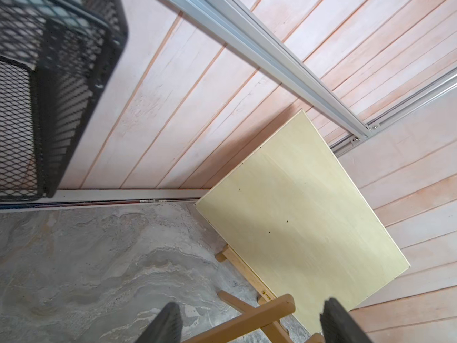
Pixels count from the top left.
The sideways correction needed to align the end effector with the easel at (250,324) is 0.1in to the left.
Depth-wise, along the approach, the easel at (250,324) lies in front of the fingers by 4.6in.
